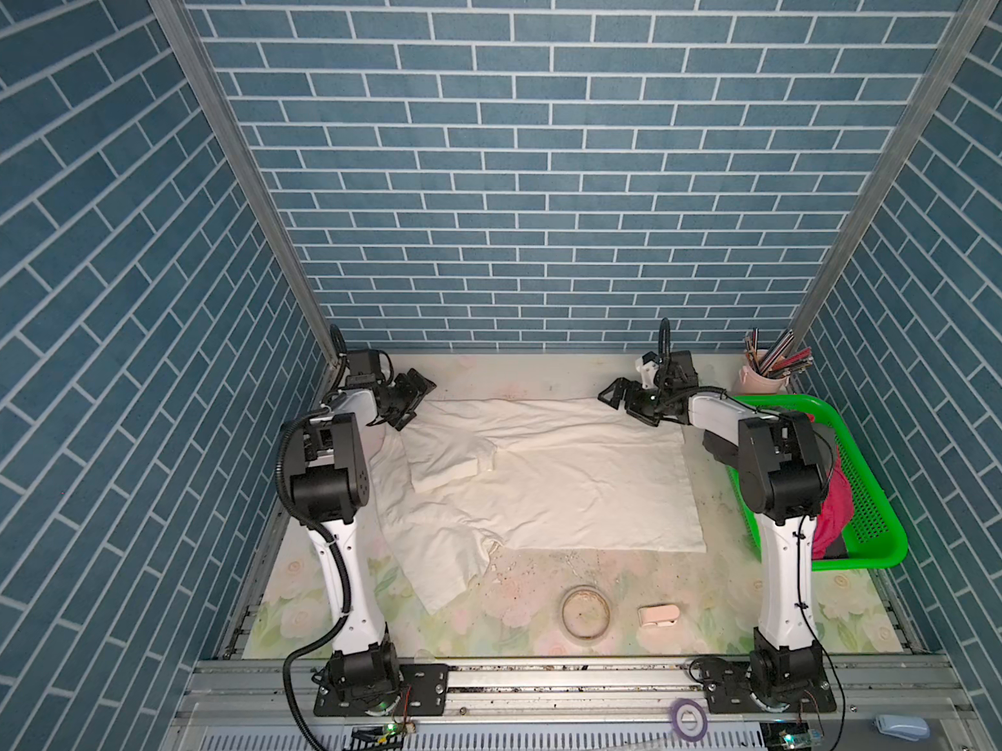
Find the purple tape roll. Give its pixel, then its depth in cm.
(679, 707), 73.0 cm
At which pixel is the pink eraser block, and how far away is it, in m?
(650, 615), 0.808 m
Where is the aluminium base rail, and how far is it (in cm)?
(647, 690), 76.7 cm
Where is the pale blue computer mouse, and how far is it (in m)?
(907, 726), 0.706 m
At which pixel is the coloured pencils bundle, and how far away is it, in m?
(777, 357), 1.071 m
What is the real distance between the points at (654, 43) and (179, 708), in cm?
128.3
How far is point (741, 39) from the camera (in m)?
0.749
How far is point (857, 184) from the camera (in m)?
0.939
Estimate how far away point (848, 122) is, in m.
0.848
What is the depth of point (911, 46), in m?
0.764
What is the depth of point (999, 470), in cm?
69.0
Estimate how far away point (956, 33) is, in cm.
73.2
